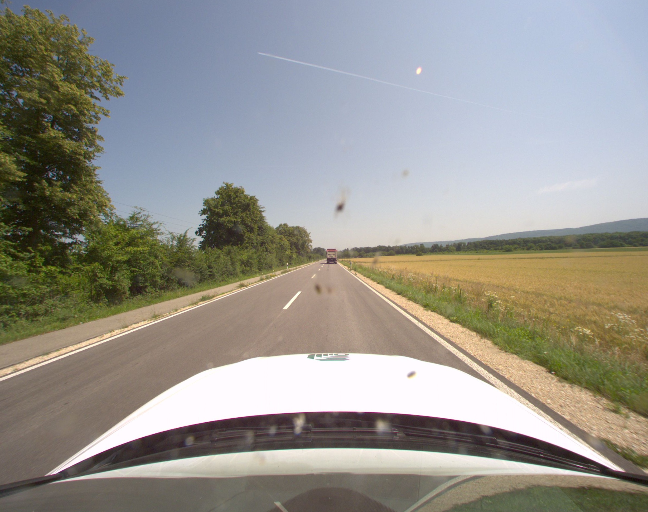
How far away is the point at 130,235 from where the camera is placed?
41.5 ft

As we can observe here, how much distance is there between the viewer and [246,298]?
34.9ft

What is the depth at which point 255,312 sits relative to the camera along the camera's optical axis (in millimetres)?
7604

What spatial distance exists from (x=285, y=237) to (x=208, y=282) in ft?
197

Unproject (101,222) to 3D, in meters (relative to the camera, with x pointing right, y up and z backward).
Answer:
(-9.87, 1.47, -11.34)

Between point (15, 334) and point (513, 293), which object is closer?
point (15, 334)

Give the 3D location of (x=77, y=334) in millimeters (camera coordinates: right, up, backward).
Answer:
(-6719, -2112, -6975)

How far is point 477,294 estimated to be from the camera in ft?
29.6

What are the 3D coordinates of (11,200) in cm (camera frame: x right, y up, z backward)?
(-1248, 218, -1025)

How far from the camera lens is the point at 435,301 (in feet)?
27.6

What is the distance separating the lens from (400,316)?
6.64 m

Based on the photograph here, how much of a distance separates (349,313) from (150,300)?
10.1m

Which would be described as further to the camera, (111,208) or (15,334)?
(111,208)

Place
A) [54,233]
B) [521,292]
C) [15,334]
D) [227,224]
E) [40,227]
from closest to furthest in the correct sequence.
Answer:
[15,334], [521,292], [40,227], [54,233], [227,224]

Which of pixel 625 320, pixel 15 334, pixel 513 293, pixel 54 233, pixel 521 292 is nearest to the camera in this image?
pixel 625 320

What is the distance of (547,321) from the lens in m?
5.95

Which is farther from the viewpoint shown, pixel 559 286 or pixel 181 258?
pixel 181 258

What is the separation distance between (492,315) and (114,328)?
10259mm

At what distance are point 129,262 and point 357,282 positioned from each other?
39.9 feet

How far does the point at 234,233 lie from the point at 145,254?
22.4m

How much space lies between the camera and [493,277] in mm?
16526

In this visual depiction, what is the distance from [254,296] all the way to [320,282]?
5836 millimetres

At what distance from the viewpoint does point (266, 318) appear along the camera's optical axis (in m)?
6.64
